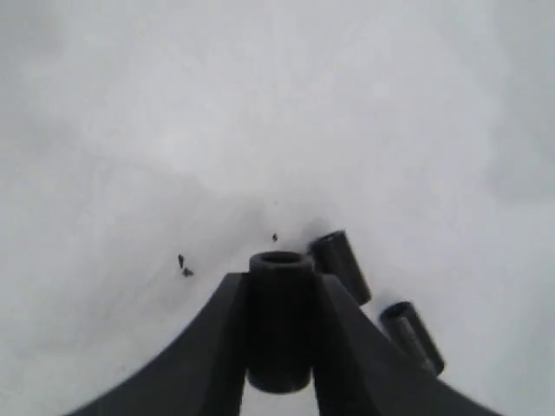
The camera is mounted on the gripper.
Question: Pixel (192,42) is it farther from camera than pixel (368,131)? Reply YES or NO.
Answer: NO

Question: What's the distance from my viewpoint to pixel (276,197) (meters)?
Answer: approximately 0.194 m

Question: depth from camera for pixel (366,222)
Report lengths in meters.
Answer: approximately 0.213 m

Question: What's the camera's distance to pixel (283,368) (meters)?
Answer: approximately 0.107 m

